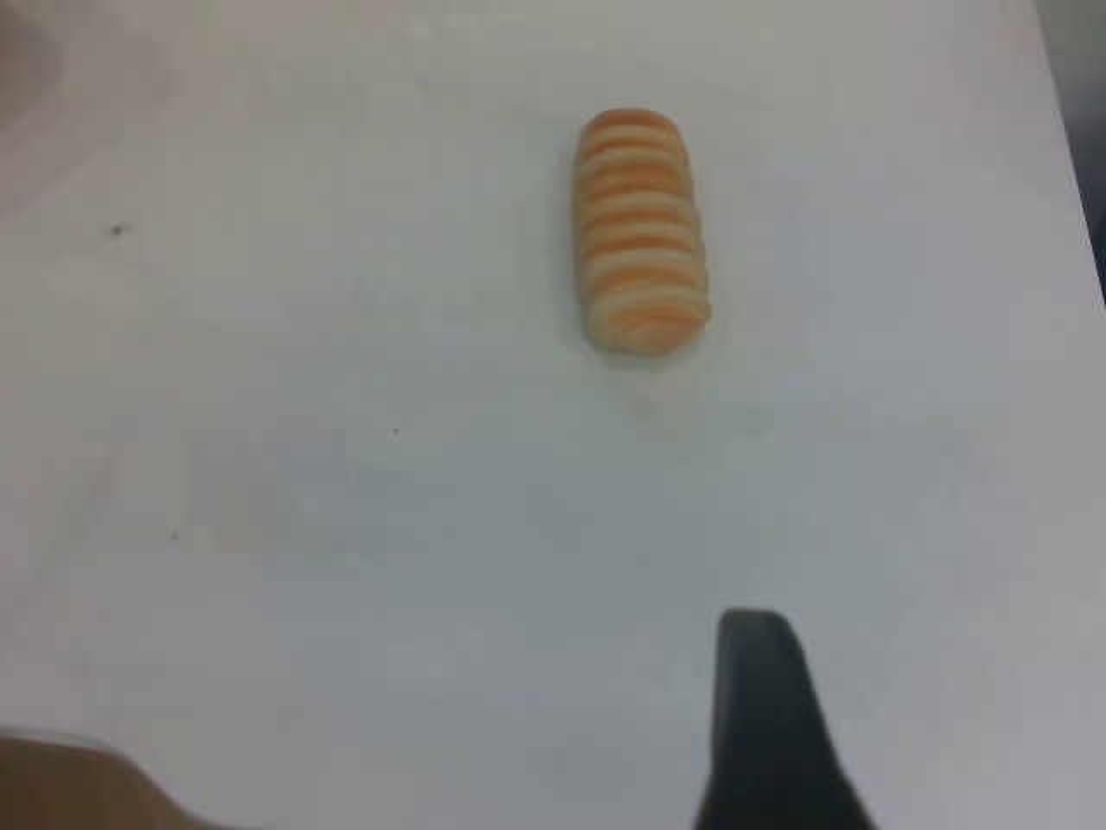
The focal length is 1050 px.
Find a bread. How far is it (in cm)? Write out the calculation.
Position in the image: (638, 234)
Edge pixels: (574, 240), (701, 226)
Span in the image = sqrt((701 - 574)**2 + (240 - 226)**2) = 128 px
Actual span ~ 6.3 cm
Distance from the camera = focal length * actual span / span in the image = 1050 * 6.3 / 128 = 51.7 cm
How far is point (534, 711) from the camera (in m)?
0.420
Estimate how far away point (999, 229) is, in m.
0.576
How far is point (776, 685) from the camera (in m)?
0.104
